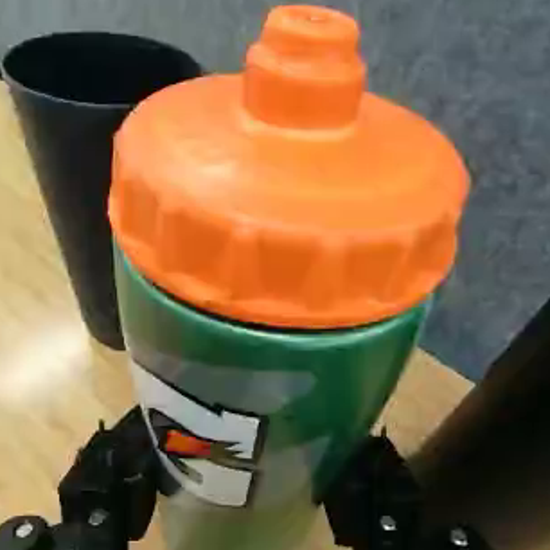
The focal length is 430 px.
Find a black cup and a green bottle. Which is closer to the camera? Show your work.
Black cup: pixel (74, 79), depth: about 22.2 cm
Green bottle: pixel (286, 204), depth: about 6.0 cm
Comparison: 6.0 < 22.2
Closer: green bottle
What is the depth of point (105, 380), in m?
0.28
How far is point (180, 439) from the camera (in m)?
0.10
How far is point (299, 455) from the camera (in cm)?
9.6
